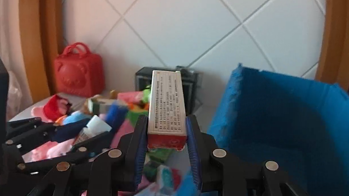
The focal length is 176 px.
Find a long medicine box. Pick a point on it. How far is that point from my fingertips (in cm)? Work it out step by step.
Where the fingertips would meet: pixel (168, 122), depth ≈ 12.9 cm
Long medicine box: pixel (168, 107), depth ≈ 12.2 cm
Ahead = object depth - fingertip depth = 12.2 - 12.9 = -0.7 cm
Right of the fingertips ≈ -0.1 cm
Down from the fingertips ≈ -1.3 cm
Distance = √(ahead² + right² + down²) = √((-0.7)² + (-0.1)² + (-1.3)²) = 1.5 cm
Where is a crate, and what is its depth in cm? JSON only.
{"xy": [298, 121], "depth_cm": 47.4}
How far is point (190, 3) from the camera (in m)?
0.727
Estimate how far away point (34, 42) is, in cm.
84.5
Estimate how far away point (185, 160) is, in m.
0.508
